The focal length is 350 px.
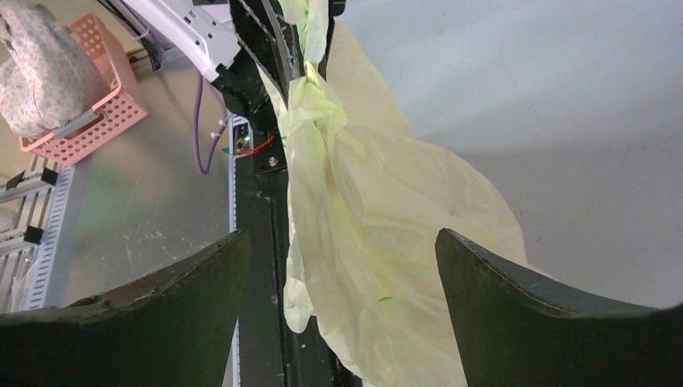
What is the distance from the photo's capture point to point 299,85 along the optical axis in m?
0.134

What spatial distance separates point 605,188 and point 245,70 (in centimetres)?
48.2

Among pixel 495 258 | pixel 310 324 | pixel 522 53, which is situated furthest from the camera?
pixel 522 53

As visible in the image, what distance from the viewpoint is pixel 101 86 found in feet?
2.117

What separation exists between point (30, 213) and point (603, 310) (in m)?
0.874

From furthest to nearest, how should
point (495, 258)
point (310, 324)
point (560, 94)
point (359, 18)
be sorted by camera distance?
point (359, 18) → point (560, 94) → point (310, 324) → point (495, 258)

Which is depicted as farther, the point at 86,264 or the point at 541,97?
the point at 86,264

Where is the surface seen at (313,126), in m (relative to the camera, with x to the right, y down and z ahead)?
(-0.012, -0.027, 0.140)

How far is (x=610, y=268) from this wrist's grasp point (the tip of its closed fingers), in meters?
0.386

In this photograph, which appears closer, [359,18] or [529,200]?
[529,200]

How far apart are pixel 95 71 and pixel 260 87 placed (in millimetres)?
394

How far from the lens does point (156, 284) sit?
8.5 centimetres

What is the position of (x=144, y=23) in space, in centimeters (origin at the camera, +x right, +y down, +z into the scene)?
(-42.1, -36.0, 72.1)

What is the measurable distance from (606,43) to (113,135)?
85.8cm

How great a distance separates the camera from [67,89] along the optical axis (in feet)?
1.898

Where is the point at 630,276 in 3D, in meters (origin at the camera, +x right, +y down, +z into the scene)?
(0.314, 0.090, 0.376)

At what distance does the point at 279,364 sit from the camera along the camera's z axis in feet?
1.387

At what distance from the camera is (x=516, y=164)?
0.462 m

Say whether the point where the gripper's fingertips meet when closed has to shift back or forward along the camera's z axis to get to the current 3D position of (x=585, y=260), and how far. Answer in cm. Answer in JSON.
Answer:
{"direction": "forward", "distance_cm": 24.4}

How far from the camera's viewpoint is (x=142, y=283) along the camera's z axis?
3.45 inches

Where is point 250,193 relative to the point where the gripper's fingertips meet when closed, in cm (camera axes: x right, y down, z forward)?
(-14.6, -1.9, 38.9)

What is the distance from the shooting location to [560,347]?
6.4 centimetres

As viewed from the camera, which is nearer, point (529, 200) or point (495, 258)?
point (495, 258)

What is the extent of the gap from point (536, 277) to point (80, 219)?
0.737 m

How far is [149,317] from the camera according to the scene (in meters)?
0.072

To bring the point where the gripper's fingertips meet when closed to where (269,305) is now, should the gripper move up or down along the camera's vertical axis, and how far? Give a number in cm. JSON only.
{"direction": "down", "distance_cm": 12.8}

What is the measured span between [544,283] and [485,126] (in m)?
0.454
